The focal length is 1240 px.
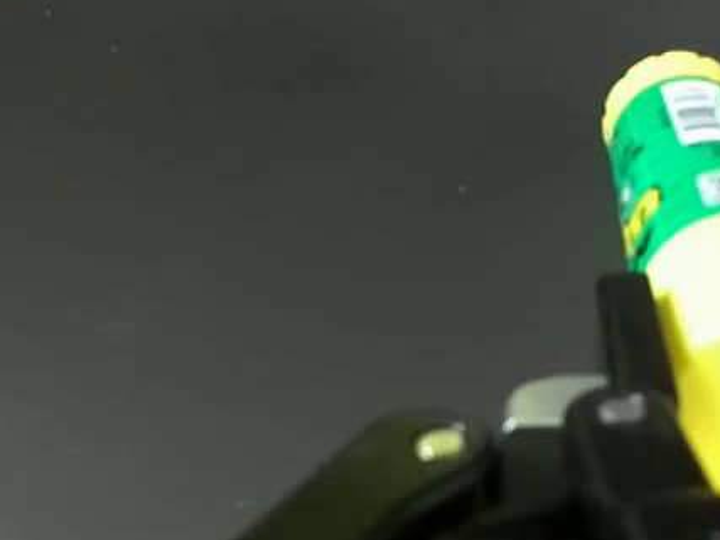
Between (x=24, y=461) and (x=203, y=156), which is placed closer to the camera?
(x=203, y=156)

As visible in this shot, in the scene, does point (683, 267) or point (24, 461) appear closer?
point (683, 267)

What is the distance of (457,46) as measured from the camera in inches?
13.45

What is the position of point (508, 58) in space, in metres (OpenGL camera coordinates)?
(0.041, 0.059, -0.342)

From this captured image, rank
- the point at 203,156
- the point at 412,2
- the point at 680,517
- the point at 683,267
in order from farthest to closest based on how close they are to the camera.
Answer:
the point at 203,156
the point at 412,2
the point at 683,267
the point at 680,517

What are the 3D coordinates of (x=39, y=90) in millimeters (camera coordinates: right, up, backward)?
(-87, 50, -358)

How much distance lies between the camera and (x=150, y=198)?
1.212 feet

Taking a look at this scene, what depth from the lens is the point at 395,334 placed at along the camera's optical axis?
38.2 cm

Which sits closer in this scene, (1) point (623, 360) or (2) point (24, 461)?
(1) point (623, 360)

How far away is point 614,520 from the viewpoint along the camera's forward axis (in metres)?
0.102

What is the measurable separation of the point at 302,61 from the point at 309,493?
246mm

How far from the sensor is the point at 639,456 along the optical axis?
0.387 ft

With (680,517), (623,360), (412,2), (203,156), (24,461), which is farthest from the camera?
(24,461)

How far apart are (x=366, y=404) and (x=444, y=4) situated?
12.9cm

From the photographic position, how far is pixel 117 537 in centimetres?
42.4

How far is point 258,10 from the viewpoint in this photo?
1.124 ft

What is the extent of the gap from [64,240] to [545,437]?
0.270 meters

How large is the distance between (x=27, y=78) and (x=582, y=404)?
264 millimetres

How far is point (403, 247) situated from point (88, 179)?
0.092 m

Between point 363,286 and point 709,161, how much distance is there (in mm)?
196

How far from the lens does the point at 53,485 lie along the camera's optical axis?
0.417 metres

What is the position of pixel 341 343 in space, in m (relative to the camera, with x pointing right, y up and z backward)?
(-0.005, -0.022, -0.385)

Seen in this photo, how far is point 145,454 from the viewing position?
0.408 m
